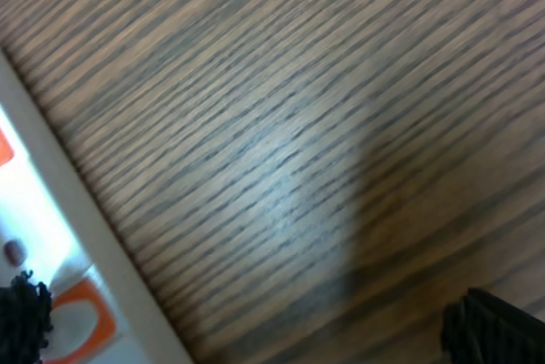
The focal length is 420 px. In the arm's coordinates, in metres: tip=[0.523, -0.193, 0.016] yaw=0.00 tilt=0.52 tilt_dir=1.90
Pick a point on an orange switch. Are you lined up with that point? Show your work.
Orange switch: pixel (77, 310)
Where the gripper would land: (274, 282)
Gap right in the image ≈ -0.047 m
Gap up in the image ≈ -0.004 m
Image right, in the arm's axes = (cos(yaw), sin(yaw)) = (cos(0.00), sin(0.00)) = (1.000, 0.000)
Image up, in the arm's axes = (-sin(yaw), cos(yaw)) = (0.000, 1.000)
Move = gap right × image right + gap up × image up = -0.047 × (1.000, 0.000) + (-0.004) × (0.000, 1.000) = (-0.047, -0.004) m
Target = tip + move = (0.523, -0.193) + (-0.047, -0.004) = (0.476, -0.197) m
Length of the move = √((-0.047)² + (-0.004)²) = 0.047 m
Lined up (within 0.02 m)? 0.047 ≥ 0.02, so no
